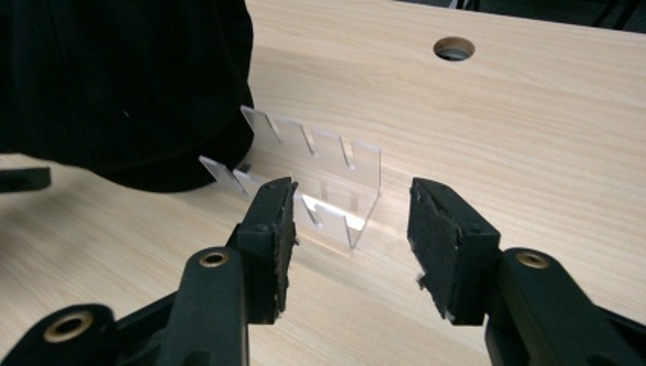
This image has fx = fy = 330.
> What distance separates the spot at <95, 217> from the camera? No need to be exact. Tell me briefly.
Roughly 35cm.
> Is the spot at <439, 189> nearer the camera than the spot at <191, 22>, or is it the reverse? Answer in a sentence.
That would be the spot at <439, 189>.
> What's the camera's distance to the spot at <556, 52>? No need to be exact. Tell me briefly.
Depth: 39cm.
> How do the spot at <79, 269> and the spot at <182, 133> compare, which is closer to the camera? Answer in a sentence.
The spot at <182, 133> is closer to the camera.
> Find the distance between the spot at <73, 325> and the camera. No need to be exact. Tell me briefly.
Close to 6cm.
